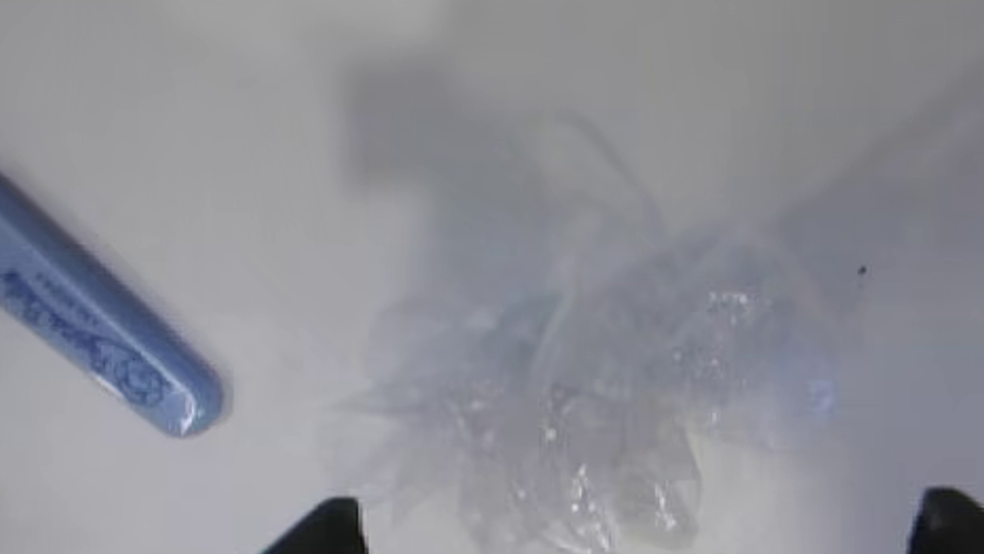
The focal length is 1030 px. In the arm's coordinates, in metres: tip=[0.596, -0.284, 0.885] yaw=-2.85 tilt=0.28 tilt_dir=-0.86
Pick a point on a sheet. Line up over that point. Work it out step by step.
Sheet: at (599, 397)
Going straight down, the gripper lands at: (676, 357)
Offset right in the image ≈ -0.015 m
Offset up in the image ≈ -0.009 m
Image right, in the arm's axes = (cos(yaw), sin(yaw)) = (cos(-2.85), sin(-2.85)) = (-0.958, -0.287)
Image up, in the arm's axes = (-sin(yaw), cos(yaw)) = (0.287, -0.958)
Move = offset right × image right + offset up × image up = -0.015 × (-0.958, -0.287) + (-0.009) × (0.287, -0.958) = (0.012, 0.013) m
New position = tip + move = (0.596, -0.284) + (0.012, 0.013) = (0.608, -0.271) m
Length of the move = √(0.012² + 0.013²) = 0.018 m
Already lined up (within 0.02 m)? 0.018 < 0.02, so yes
